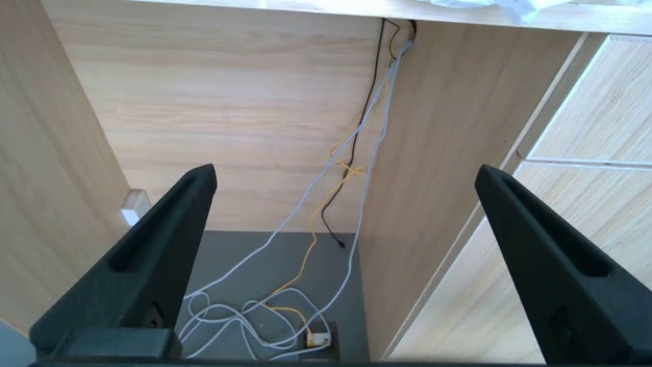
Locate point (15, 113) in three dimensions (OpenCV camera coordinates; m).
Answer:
(-0.560, -0.127, 0.639)

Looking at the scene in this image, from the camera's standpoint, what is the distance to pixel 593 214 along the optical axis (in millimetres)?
418

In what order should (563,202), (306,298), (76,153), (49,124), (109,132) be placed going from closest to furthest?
(563,202) → (49,124) → (76,153) → (109,132) → (306,298)

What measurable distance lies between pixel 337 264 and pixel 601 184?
0.841 metres

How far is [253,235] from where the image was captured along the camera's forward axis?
119.1cm

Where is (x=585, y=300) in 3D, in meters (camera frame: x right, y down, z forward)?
(0.057, 0.026, 0.078)

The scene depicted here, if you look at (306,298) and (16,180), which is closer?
(16,180)

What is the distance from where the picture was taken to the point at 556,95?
31.4 centimetres

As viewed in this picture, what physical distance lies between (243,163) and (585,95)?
824mm

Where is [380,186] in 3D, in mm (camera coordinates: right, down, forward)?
(140, 10, 903)

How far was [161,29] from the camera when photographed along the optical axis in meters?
0.732

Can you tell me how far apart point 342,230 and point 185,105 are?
63.5cm

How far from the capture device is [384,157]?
87.6cm

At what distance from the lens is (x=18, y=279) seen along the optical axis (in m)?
0.650

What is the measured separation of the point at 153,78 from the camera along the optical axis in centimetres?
80.8

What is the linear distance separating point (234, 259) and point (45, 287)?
0.502 metres

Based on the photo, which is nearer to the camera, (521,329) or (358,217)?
(521,329)

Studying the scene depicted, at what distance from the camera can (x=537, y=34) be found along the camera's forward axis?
0.349m

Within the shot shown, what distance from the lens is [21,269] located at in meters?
0.658

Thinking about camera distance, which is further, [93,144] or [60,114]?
[93,144]

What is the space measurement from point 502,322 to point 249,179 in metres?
0.724

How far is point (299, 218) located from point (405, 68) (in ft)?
2.003

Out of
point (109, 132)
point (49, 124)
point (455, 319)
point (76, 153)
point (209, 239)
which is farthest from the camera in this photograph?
point (209, 239)
